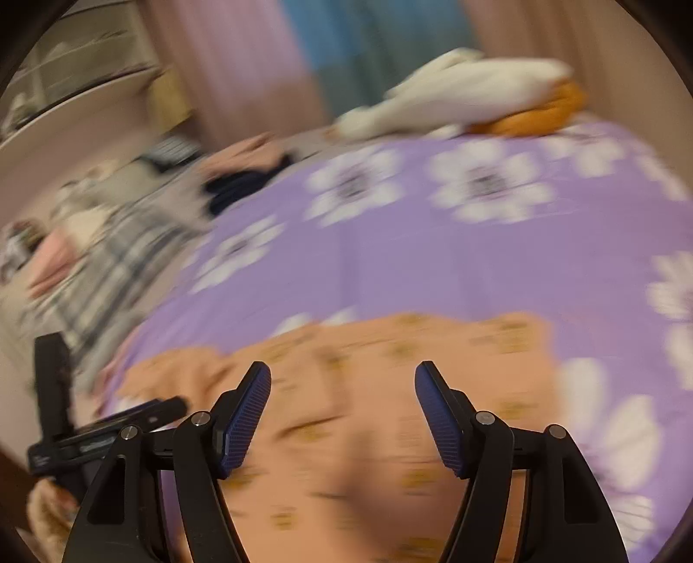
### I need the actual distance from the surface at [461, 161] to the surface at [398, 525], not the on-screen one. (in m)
0.579 m

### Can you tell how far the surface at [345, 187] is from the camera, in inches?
23.3 in

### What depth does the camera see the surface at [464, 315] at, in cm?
26.8 cm

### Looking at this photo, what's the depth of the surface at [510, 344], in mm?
208 mm

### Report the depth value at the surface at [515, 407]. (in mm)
171 mm

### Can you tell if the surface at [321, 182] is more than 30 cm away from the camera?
Yes

